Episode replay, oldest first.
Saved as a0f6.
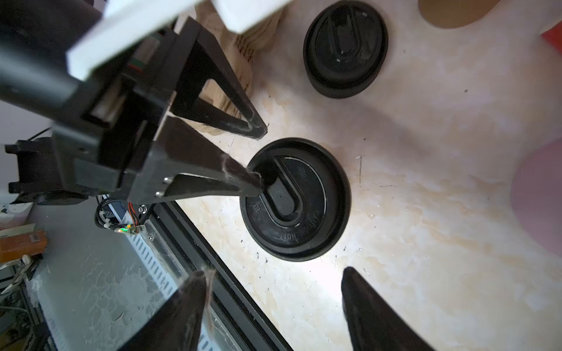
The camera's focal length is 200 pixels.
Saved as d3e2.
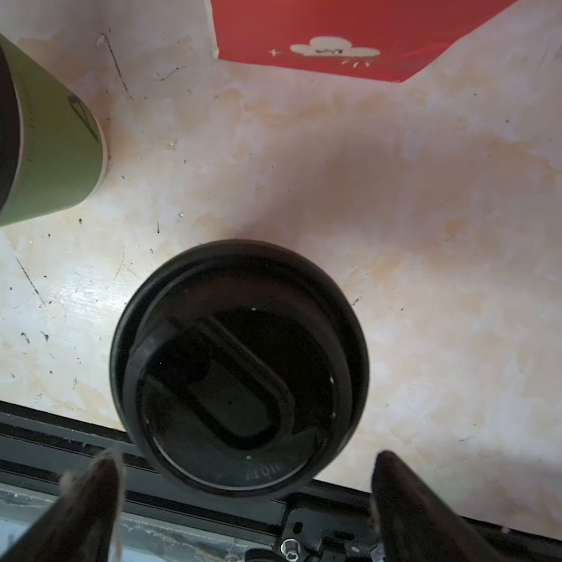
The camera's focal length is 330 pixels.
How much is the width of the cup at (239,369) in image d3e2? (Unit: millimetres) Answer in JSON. {"result_mm": 79}
